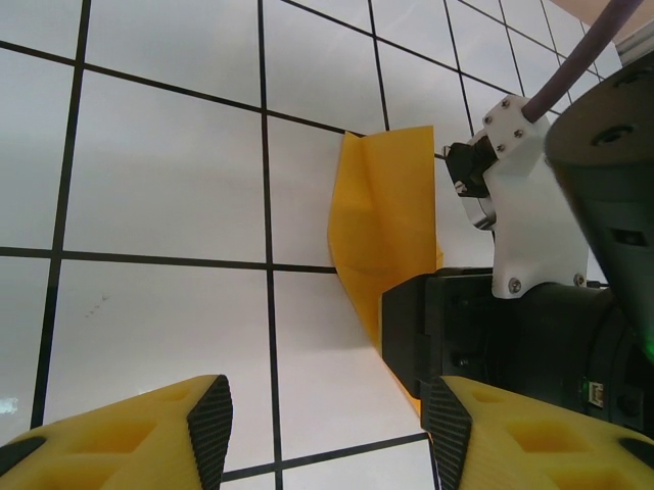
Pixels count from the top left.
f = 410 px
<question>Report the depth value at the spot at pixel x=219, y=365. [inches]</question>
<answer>7.7</answer>
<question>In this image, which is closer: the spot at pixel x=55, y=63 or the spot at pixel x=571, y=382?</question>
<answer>spot at pixel x=571, y=382</answer>
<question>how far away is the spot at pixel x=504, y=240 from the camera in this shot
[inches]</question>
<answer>6.1</answer>
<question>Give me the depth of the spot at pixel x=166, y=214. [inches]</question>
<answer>8.0</answer>
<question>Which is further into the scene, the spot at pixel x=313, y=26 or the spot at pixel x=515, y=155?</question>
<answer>spot at pixel x=313, y=26</answer>
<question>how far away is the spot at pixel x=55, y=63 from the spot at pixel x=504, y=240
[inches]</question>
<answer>8.8</answer>
